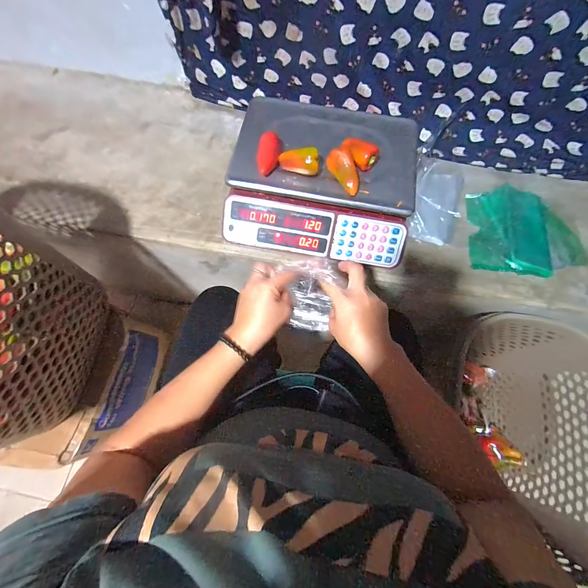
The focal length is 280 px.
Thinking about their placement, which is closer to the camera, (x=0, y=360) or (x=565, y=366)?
(x=0, y=360)

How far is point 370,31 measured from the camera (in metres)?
0.520

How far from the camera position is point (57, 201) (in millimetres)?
586

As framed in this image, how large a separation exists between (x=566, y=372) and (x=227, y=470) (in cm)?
79.4

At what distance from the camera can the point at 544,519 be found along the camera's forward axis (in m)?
0.603

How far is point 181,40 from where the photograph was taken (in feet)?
1.930

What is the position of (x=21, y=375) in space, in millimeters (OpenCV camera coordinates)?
(-421, 126, 433)

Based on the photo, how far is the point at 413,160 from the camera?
546 millimetres

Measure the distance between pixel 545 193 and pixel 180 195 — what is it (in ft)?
2.643

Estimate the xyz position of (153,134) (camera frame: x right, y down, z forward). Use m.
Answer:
(-0.324, -0.368, 0.643)

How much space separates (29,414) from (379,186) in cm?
73.1

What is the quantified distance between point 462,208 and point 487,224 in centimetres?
6.4

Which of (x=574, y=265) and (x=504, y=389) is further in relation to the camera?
(x=504, y=389)

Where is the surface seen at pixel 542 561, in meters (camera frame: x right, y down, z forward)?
(0.193, 0.208, 0.217)

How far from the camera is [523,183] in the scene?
641 mm

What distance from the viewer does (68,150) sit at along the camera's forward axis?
24.59 inches

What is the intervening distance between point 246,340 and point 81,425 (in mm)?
533

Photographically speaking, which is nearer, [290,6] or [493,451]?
[290,6]

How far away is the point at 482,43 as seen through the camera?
510 millimetres

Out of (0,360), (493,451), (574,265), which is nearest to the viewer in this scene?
(0,360)

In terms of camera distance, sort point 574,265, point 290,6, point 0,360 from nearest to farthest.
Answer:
point 0,360
point 290,6
point 574,265

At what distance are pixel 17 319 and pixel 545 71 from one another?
3.333 ft

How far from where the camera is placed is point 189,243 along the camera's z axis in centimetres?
57.8
